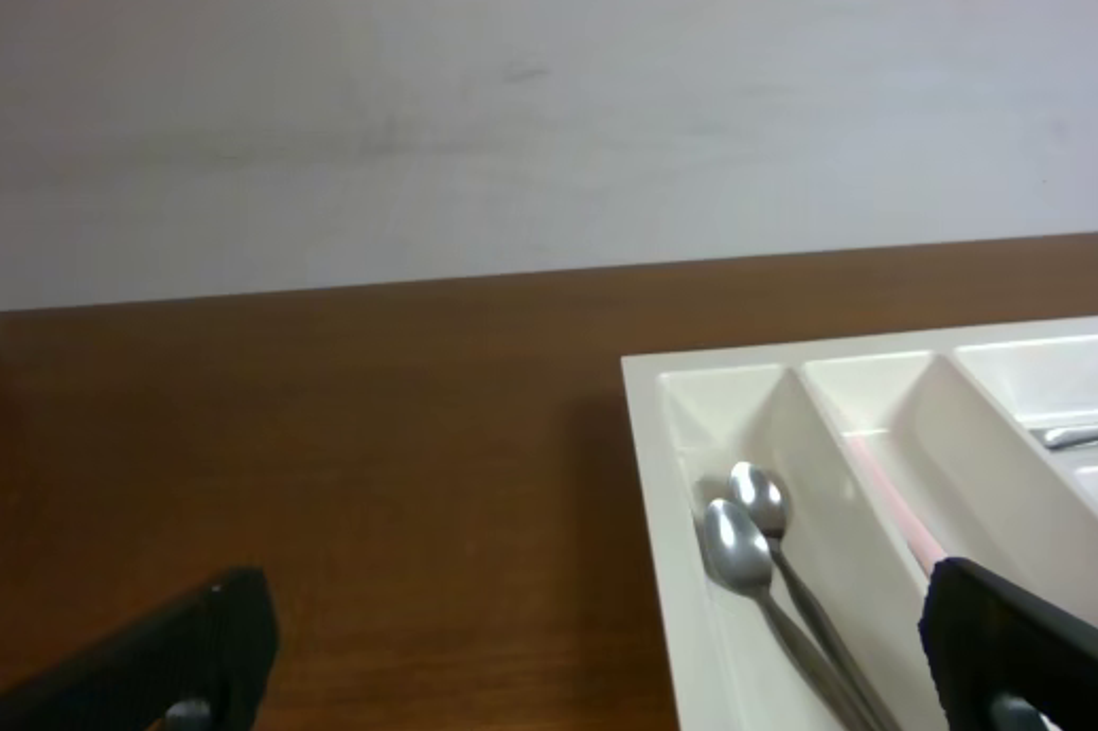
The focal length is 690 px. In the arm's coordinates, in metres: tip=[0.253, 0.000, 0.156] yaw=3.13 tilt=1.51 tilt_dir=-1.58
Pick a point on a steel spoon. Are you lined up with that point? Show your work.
Steel spoon: at (755, 488)
Spot straight below the gripper: below the image
Gap right in the image: about 0.063 m
Gap up in the image: about 0.185 m
Image right, in the arm's axes = (cos(yaw), sin(yaw)) = (cos(3.13), sin(3.13)) = (-1.000, 0.012)
Image up, in the arm's axes = (-sin(yaw), cos(yaw)) = (-0.012, -1.000)
Move = gap right * image right + gap up * image up = 0.063 * (-1.000, 0.012) + 0.185 * (-0.012, -1.000) = (-0.065, -0.184) m
Goal = tip + move = (0.253, 0.000) + (-0.065, -0.184) = (0.188, -0.184) m
Distance to move = sqrt((-0.065)^2 + (-0.184)^2) = 0.195 m
Lined up (within 0.02 m)? 0.195 >= 0.02, so no
